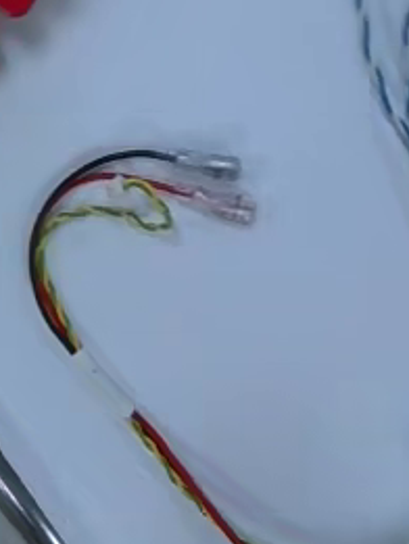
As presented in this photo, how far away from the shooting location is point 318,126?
219 millimetres

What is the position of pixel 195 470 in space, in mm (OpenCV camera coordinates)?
(-3, 58, 243)

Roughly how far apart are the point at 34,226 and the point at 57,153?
22mm

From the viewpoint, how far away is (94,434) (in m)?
0.24

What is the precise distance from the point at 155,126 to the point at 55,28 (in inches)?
1.48

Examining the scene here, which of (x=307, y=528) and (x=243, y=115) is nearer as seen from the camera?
(x=243, y=115)

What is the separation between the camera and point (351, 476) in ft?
0.79

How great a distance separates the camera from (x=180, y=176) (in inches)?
8.80

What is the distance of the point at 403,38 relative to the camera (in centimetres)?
21.2

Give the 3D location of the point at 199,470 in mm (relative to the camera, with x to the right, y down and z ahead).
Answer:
(-2, 58, 243)

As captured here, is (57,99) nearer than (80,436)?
Yes

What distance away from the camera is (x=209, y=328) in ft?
0.77

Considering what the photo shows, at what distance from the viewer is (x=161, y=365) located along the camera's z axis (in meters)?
0.24

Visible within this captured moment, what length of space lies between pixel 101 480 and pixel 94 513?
1.1 cm

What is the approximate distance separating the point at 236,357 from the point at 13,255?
7.0 centimetres

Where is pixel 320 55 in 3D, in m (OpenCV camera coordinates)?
(0.030, -0.056, 0.214)

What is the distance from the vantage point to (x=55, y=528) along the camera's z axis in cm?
25.1

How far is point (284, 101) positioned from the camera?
21.8 cm

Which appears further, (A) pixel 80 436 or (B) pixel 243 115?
(A) pixel 80 436

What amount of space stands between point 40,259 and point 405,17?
11.7 cm

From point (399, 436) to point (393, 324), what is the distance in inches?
1.30
